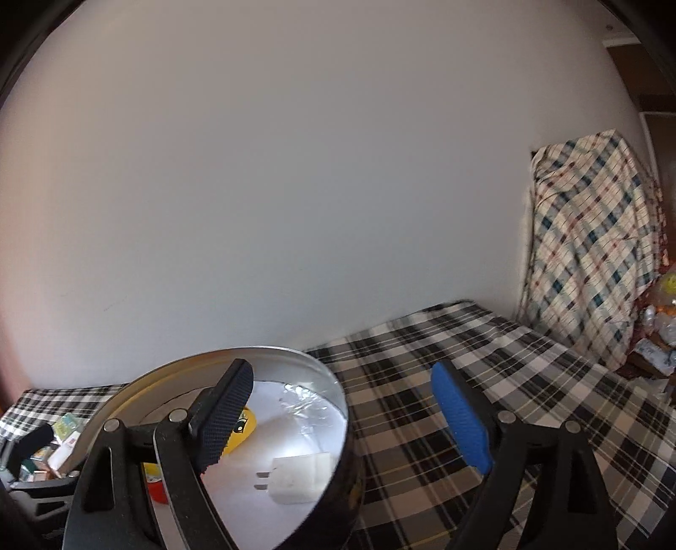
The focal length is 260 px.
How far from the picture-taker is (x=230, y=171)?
1.013ft

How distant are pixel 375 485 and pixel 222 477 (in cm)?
12.8

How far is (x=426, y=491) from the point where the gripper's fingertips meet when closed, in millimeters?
124

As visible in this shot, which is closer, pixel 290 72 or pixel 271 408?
pixel 271 408

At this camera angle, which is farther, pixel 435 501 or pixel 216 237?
pixel 216 237

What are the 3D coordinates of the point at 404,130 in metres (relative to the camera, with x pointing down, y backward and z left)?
(-0.254, -0.344, -0.100)

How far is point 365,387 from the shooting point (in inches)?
11.11

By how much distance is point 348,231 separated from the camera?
368mm

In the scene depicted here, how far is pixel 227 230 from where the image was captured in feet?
1.078

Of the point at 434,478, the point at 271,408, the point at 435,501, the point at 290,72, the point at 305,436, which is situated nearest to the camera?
the point at 435,501

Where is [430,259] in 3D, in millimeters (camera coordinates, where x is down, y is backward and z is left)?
(-53, -411, -149)

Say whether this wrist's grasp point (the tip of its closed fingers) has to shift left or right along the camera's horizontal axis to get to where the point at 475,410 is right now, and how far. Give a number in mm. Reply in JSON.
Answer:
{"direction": "right", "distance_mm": 43}

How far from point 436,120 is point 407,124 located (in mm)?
63

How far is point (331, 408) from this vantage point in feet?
0.749

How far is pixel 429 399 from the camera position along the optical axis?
0.779ft

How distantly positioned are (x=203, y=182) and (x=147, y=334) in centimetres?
25.3

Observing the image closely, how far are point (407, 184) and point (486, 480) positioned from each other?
15.57 inches

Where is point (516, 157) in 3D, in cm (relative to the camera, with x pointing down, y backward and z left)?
(-28.5, -40.4, -37.6)

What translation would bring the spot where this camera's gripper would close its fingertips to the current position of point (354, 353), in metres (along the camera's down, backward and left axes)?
(0.051, -0.228, -0.018)

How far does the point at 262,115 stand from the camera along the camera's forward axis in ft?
0.965

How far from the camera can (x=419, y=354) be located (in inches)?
12.61

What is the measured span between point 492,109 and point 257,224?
0.508 meters

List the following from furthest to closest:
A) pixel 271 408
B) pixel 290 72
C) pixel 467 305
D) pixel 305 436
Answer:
1. pixel 467 305
2. pixel 290 72
3. pixel 271 408
4. pixel 305 436

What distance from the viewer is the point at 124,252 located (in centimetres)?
29.4

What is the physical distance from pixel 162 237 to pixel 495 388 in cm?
46.3

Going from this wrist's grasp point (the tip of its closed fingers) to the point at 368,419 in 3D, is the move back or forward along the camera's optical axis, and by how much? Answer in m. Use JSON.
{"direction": "forward", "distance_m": 0.100}

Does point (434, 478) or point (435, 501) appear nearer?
point (435, 501)
